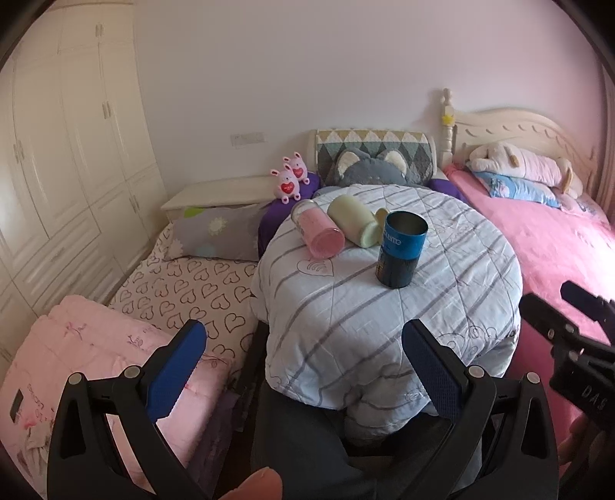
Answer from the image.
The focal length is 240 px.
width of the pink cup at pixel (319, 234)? 6.4 centimetres
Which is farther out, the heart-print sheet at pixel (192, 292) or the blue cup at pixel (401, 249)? The heart-print sheet
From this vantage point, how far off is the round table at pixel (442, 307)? 31.2 centimetres
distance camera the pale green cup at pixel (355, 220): 43.6 centimetres
